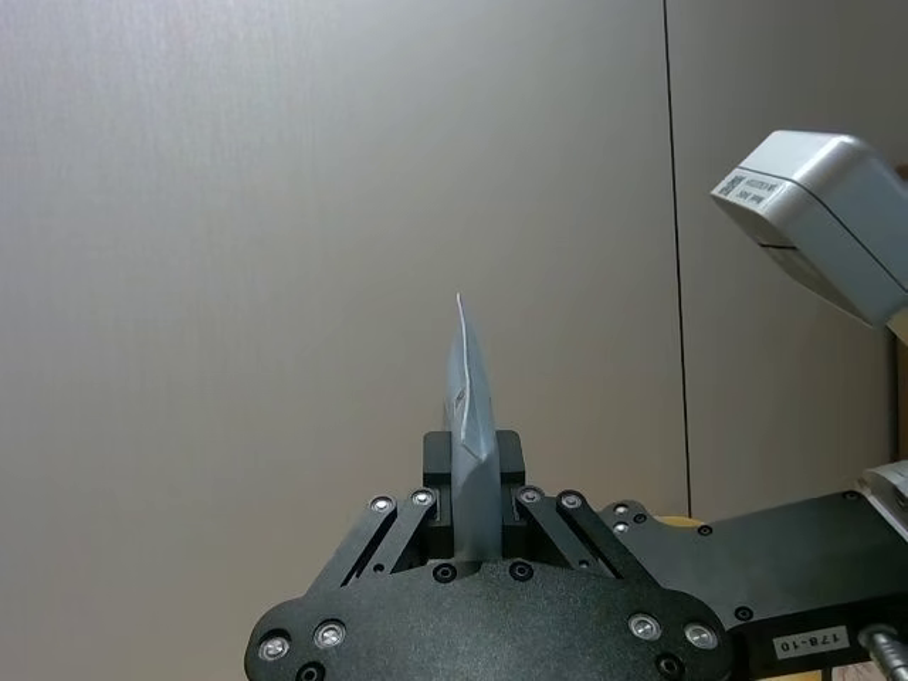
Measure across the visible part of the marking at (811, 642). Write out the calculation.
Physical span ~ 2.1 cm
Endpoints: (775, 649), (848, 636)
Span in pixels = sqrt((848 - 775)**2 + (649 - 636)**2) = 74 px
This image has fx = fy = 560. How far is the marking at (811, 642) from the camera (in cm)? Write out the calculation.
Depth = focal length * physical span / span in pixels = 560 * 2.1 / 74 = 15.9 cm
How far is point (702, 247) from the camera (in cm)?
62.9
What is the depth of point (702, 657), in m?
0.097
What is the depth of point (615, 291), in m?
0.569
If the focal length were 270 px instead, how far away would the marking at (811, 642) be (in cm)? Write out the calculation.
Depth = focal length * physical span / span in pixels = 270 * 2.1 / 74 = 7.7 cm
